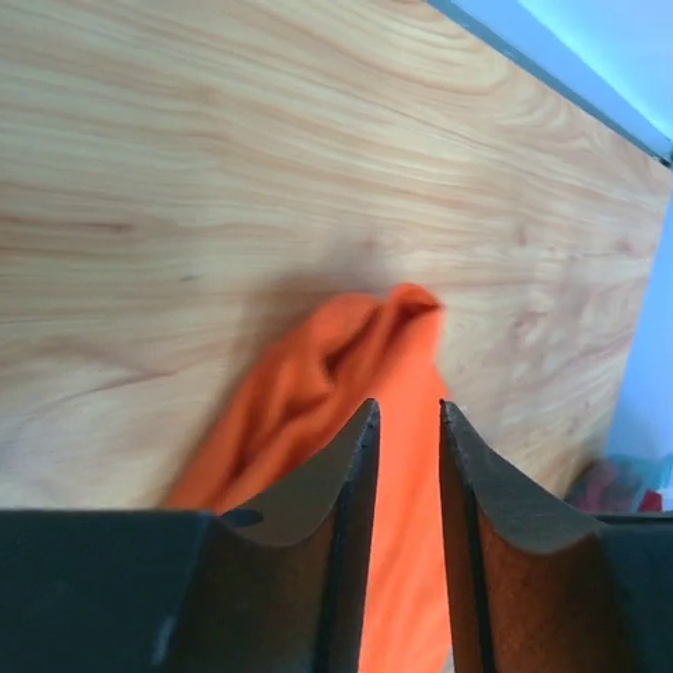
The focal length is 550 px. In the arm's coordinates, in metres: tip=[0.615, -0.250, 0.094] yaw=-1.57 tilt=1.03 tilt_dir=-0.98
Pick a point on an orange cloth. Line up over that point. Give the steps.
Orange cloth: at (318, 393)
Where the gripper would land: (239, 355)
Offset right in the picture ~ 0.021 m
Offset up in the picture ~ -0.018 m
Picture right, in the arm's axes = (cos(yaw), sin(yaw)) = (cos(-1.57), sin(-1.57)) = (0.001, -1.000)
Picture up, in the arm's axes = (-sin(yaw), cos(yaw)) = (1.000, 0.001)
Move = offset right * picture right + offset up * picture up = 0.021 * (0.001, -1.000) + (-0.018) * (1.000, 0.001) = (-0.018, -0.021) m
Goal = tip + move = (0.615, -0.250) + (-0.018, -0.021) = (0.597, -0.271) m
Distance to move = sqrt((-0.018)**2 + (-0.021)**2) = 0.028 m
Lined up already (within 0.02 m)? 0.028 >= 0.02, so no
